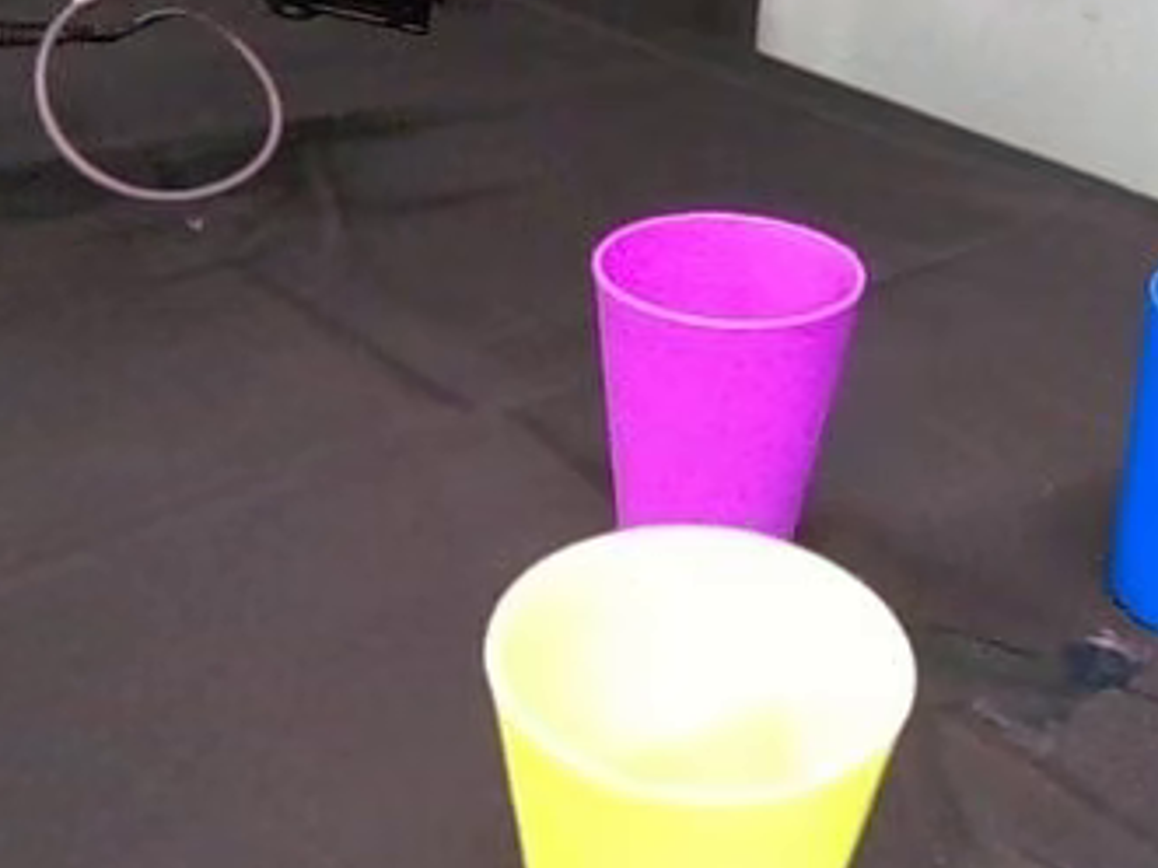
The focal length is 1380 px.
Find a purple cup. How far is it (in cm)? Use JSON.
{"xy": [736, 411], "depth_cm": 30.9}
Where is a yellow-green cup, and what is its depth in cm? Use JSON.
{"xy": [704, 691], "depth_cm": 23.8}
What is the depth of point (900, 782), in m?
0.30
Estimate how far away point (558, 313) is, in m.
0.48
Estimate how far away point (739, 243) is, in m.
0.35
